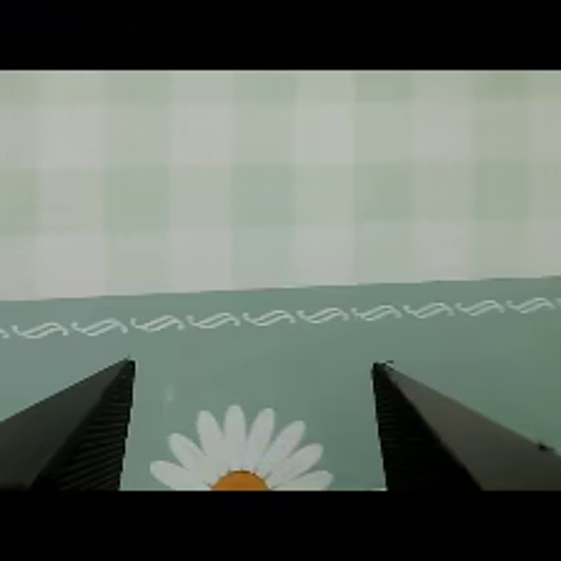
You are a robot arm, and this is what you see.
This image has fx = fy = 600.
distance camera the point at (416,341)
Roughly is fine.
~38 cm

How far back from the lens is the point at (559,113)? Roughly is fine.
~39 cm

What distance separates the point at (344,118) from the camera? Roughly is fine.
~38 cm

